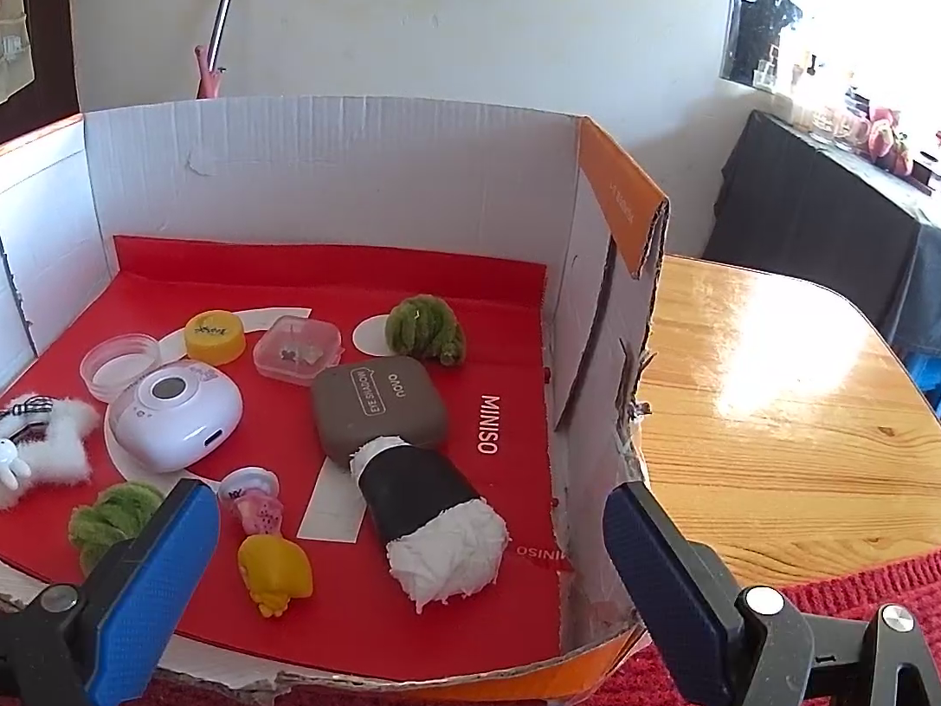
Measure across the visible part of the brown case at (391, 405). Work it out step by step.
True size ≈ 4.7 cm
Endpoints: (315, 421), (439, 396)
Size in pixels = sqrt((439 - 315)^2 + (421 - 396)^2) = 126 px
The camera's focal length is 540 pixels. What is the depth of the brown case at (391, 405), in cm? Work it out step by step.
Depth = focal length * true size / size in pixels = 540 * 4.7 / 126 = 20.1 cm
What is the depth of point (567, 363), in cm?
21.6
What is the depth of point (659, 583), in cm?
8.0
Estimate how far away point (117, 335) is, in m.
0.252
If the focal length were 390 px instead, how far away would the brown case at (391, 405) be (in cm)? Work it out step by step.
Depth = focal length * true size / size in pixels = 390 * 4.7 / 126 = 14.5 cm
